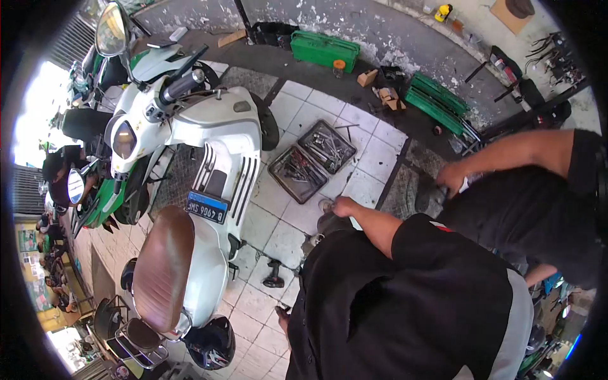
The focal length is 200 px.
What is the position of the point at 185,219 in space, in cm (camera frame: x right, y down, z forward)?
(-51.2, 8.8, 66.8)

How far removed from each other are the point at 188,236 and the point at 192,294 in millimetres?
352

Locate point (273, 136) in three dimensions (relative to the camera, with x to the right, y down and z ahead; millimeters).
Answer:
(-260, -411, 1245)

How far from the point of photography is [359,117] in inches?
55.05

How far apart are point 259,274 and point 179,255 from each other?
0.812 metres

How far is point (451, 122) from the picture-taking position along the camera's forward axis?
1143mm

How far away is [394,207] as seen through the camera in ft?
4.473

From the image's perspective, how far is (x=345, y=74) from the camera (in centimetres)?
138.0

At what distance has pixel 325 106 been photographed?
4.603ft

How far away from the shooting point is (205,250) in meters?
0.850

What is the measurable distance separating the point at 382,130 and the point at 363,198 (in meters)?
0.561

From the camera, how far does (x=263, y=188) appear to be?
1383 millimetres

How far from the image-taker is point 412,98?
1.234 m

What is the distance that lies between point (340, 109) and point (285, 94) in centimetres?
46.6

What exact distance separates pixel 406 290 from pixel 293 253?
4.106 ft

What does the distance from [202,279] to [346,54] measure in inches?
70.89

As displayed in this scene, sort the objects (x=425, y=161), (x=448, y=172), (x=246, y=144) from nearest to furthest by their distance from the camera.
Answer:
(x=448, y=172)
(x=246, y=144)
(x=425, y=161)

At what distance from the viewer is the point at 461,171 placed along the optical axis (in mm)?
449

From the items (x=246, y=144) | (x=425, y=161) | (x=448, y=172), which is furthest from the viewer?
(x=425, y=161)

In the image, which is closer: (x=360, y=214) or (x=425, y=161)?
(x=360, y=214)

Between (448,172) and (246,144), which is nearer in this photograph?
(448,172)

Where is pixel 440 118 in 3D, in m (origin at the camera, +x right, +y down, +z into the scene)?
(0.983, -0.608, 1.157)

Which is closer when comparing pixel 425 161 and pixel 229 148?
pixel 229 148
